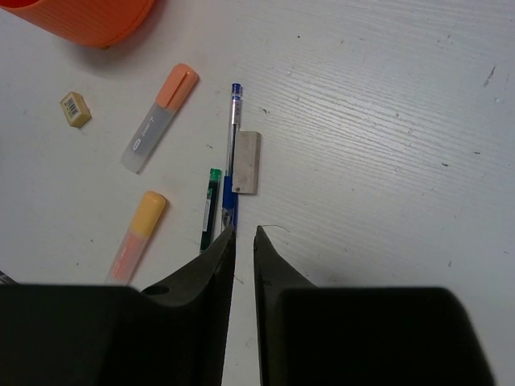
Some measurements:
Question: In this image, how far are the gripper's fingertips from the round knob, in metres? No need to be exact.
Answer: I don't see any round knob in this image.

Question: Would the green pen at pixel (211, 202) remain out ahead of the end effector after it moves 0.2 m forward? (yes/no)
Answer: No.

